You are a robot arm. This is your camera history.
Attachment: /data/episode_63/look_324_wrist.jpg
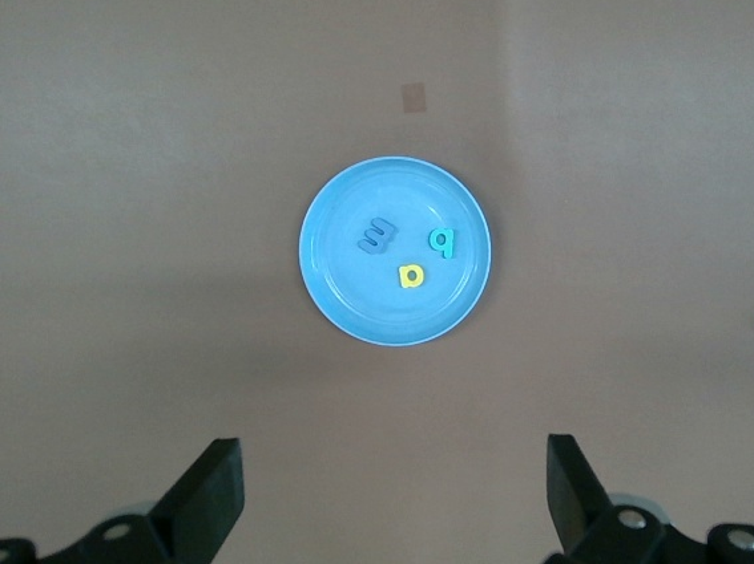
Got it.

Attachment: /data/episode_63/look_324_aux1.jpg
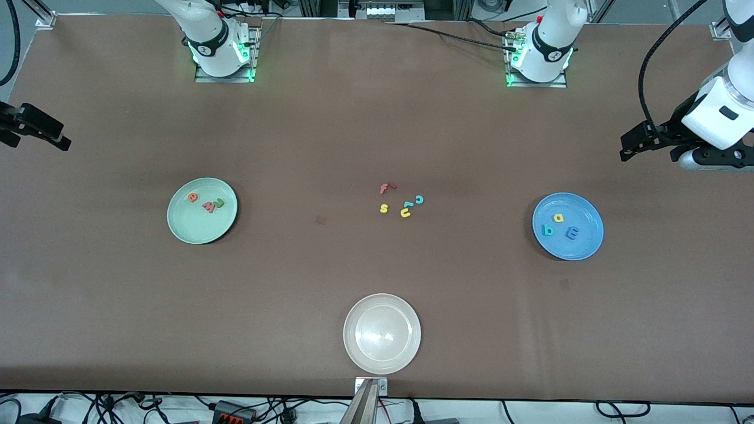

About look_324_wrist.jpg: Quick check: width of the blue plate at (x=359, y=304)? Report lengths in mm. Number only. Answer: 200
